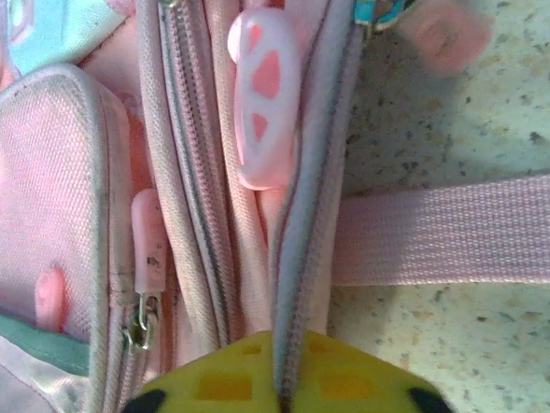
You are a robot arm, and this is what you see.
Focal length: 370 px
Prompt: i need the depth for the pink strap at (456, 240)
A rough figure will do.
Response: approx. 4 inches

Prompt: When you look at this picture and think about how far things are from the camera, which would you say is nearer, pixel (284, 268) or pixel (197, 330)?
Response: pixel (284, 268)

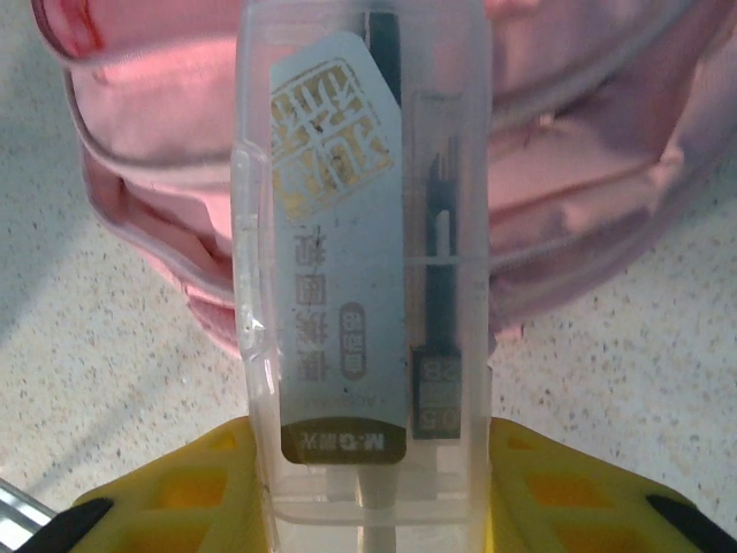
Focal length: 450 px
Prompt: i need the depth for the silvery label at (346, 254)
A rough figure will do.
Response: approx. 3 inches

Prompt: When you look at this picture and think about how far things are from the camera, which would you say is nearer, pixel (131, 365) or pixel (463, 201)?
Response: pixel (463, 201)

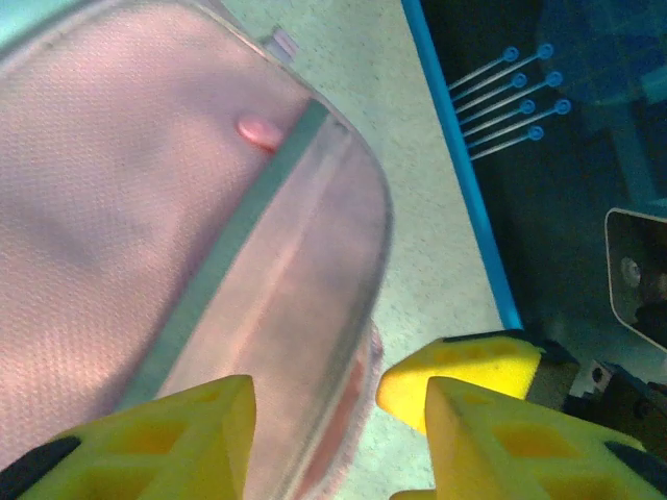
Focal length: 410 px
Prompt: i need the depth for the backpack at (156, 207)
A rough figure will do.
Response: approx. 6 inches

Prompt: When you look at this picture and think about how far things are from the camera, which would you say is nearer, pixel (445, 455) or pixel (251, 199)?
Response: pixel (445, 455)

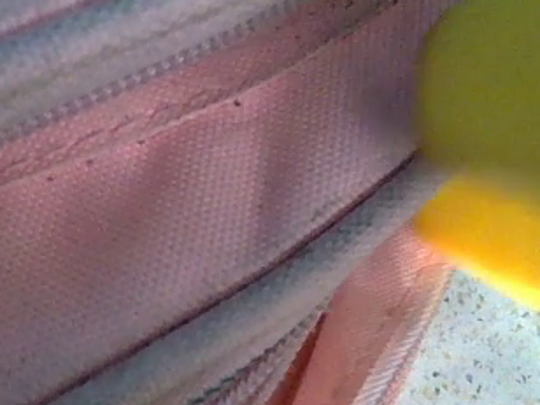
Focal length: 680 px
Prompt: i need the depth for pixel (162, 177)
A rough figure will do.
Response: approx. 3 inches

